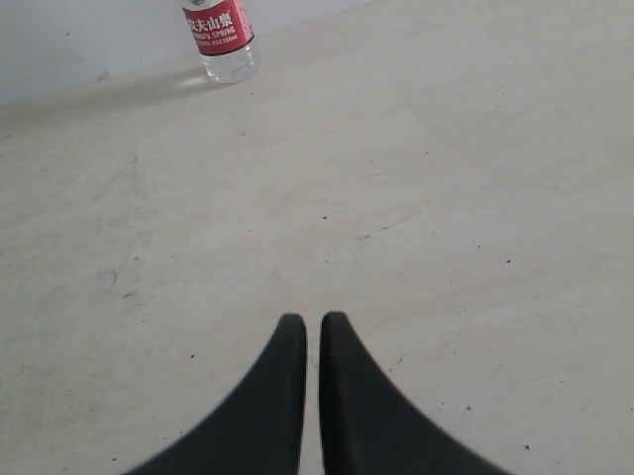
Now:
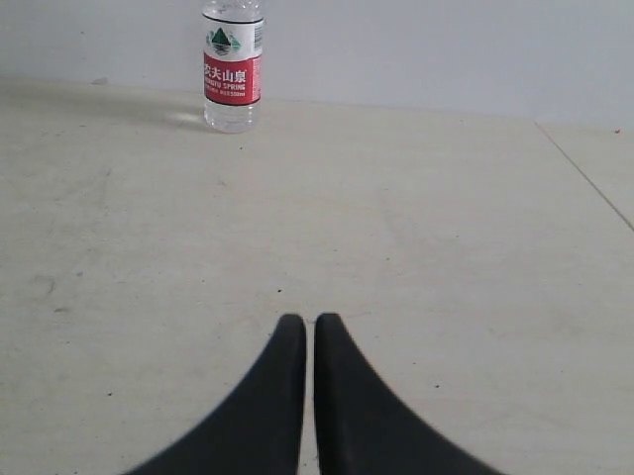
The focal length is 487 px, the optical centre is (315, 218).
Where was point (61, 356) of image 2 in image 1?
[141, 335]
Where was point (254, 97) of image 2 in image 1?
[247, 36]
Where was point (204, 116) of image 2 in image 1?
[208, 74]
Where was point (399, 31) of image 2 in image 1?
out of view
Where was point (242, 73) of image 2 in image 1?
[226, 15]
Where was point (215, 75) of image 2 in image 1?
[201, 28]
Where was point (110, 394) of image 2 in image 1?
[193, 355]
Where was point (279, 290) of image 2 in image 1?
[324, 217]
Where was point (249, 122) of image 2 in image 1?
[251, 64]
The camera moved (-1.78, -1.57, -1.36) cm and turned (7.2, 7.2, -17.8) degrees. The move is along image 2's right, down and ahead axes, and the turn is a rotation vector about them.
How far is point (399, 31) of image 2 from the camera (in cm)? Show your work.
In image 1: out of view, so can't triangulate
Estimated depth ≈ 59.8 cm
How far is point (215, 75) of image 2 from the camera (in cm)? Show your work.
In image 1: (201, 28)
Lens distortion: small
Corrected for the turn = (201, 28) rotated by (-7.2, -7.2, 17.8) degrees = (196, 56)
Disparity in x = 196 - 215 = -19 px
Pixels from centre = 196 - 315 = -119 px
Depth = (focal length * move right - pixels from centre * move ahead) / disparity = (487 * (-1.78) - (-119) * (-1.36)) / (-19) = (-866.86 - 161.84) / (-19) = -1028.7 / (-19) = 54.1 cm
